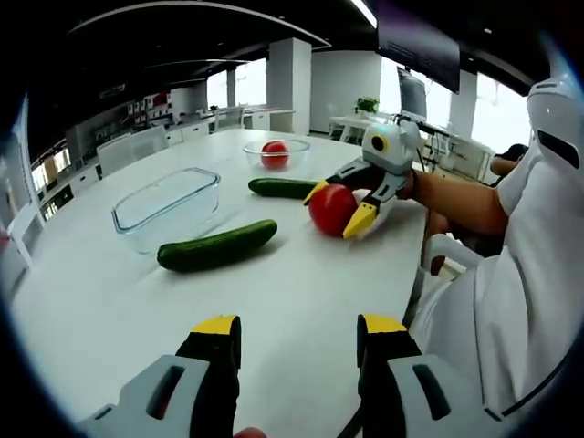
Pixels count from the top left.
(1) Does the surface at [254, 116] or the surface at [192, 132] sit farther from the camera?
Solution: The surface at [254, 116].
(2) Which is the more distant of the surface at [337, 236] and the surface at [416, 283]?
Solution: The surface at [416, 283].
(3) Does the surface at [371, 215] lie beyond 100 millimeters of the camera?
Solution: Yes.
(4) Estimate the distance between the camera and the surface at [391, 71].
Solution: 2919 millimeters.
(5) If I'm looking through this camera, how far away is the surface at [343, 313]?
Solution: 171 millimeters.
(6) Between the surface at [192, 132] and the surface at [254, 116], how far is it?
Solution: 1028 millimeters.
